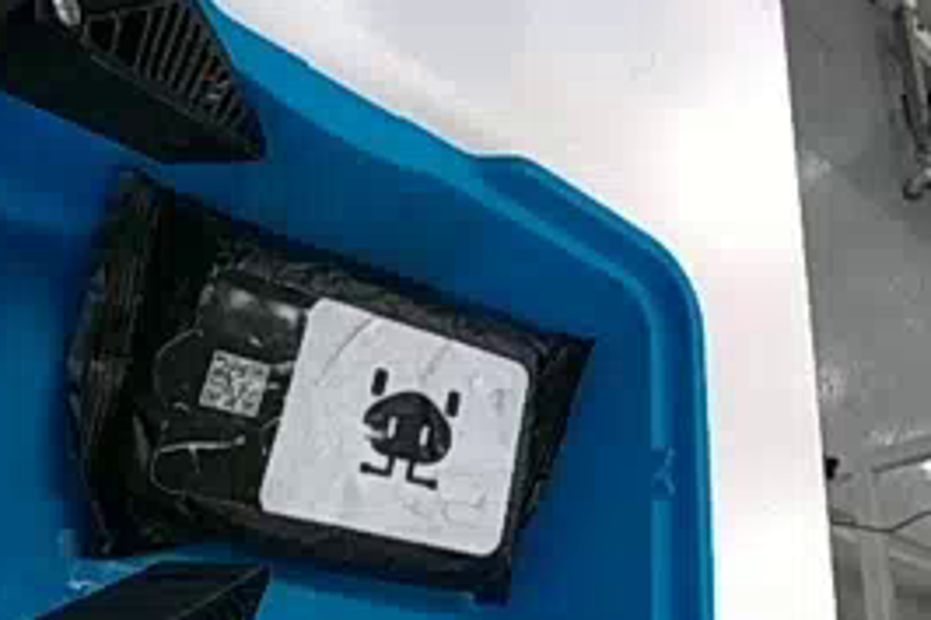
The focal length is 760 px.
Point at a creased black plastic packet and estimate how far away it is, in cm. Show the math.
Position in the image: (320, 415)
Opposite edges: (72, 347), (529, 514)
Size in pixels = sqrt((529 - 72)^2 + (514 - 347)^2) = 487 px
Real size: about 12.4 cm
Distance = focal length * real size / size in pixels = 760 * 12.4 / 487 = 19.4 cm
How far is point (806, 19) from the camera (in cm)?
265.3
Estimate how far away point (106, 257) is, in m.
0.185
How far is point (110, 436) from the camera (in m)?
0.172
